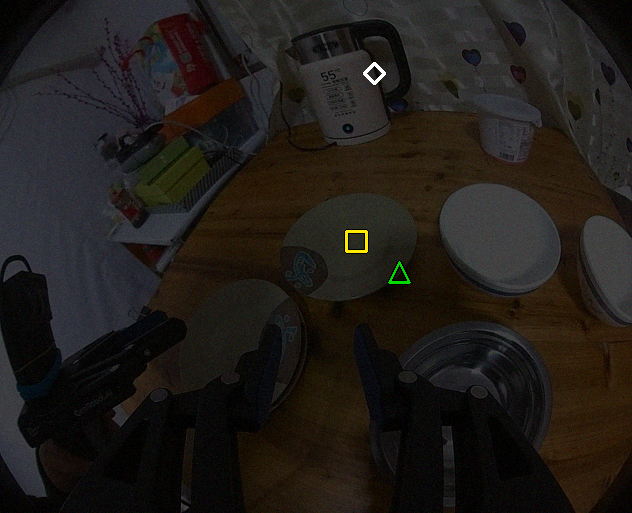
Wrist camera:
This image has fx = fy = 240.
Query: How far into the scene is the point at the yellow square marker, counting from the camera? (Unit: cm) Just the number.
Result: 26
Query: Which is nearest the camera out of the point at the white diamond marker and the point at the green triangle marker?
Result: point at the green triangle marker
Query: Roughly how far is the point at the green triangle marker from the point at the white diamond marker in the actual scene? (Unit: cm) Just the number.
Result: 37
